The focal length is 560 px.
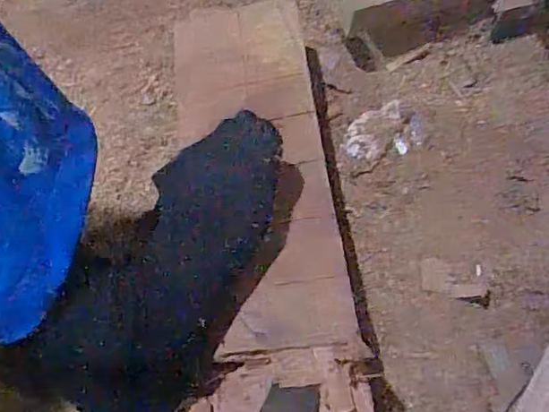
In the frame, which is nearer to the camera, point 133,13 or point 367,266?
point 367,266

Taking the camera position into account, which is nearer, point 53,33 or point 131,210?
point 131,210

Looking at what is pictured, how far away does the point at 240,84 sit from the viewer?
0.51 m

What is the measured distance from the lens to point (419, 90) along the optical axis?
57.6 cm

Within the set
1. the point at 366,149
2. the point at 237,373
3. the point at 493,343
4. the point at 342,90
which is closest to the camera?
the point at 237,373

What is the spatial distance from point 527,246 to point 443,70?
0.21 m

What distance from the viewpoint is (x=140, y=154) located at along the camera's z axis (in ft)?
1.71

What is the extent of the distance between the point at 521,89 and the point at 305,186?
304 mm

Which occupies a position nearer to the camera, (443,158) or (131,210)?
(131,210)

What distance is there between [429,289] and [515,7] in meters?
0.33

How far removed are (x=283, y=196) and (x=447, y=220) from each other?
161 millimetres

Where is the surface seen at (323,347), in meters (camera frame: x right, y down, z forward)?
(0.034, 0.097, 0.381)

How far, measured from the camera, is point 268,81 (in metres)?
0.50

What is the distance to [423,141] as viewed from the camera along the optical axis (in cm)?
53.4

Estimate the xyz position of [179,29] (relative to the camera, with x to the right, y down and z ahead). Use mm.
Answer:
(-97, -182, 572)

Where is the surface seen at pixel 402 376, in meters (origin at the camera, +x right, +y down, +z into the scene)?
(0.101, 0.135, 0.440)

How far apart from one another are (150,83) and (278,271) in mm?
257

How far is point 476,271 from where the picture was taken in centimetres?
47.6

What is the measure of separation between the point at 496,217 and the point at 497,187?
0.114 ft

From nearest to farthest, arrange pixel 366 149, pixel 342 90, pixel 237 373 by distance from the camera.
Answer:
pixel 237 373
pixel 366 149
pixel 342 90

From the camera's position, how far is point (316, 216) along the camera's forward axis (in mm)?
428

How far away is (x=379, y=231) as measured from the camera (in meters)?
0.48

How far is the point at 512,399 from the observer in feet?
1.41
